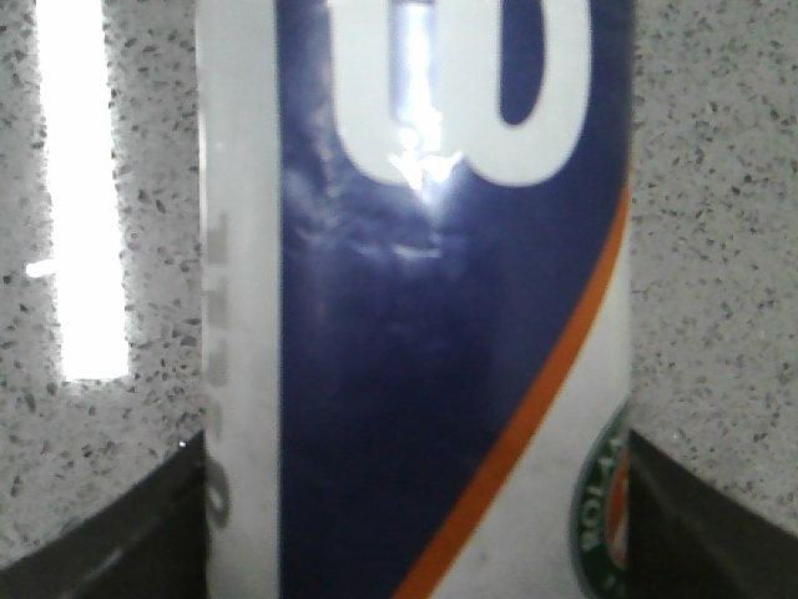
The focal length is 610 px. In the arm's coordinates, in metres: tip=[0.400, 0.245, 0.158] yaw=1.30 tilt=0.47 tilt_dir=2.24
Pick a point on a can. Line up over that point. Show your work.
Can: at (413, 313)
Where the gripper would land: (410, 453)
Error right in the image ≈ -0.011 m
Error up in the image ≈ 0.028 m
Image right, in the arm's axes = (cos(yaw), sin(yaw)) = (cos(1.30), sin(1.30)) = (0.267, 0.964)
Image up, in the arm's axes = (-sin(yaw), cos(yaw)) = (-0.964, 0.267)
Move = error right × image right + error up × image up = -0.011 × (0.267, 0.964) + 0.028 × (-0.964, 0.267) = (-0.030, -0.003) m
Target = tip + move = (0.400, 0.245) + (-0.030, -0.003) = (0.370, 0.242) m
Length of the move = √((-0.030)² + (-0.003)²) = 0.030 m
Lined up to begin with (within 0.02 m)? 0.030 ≥ 0.02, so no
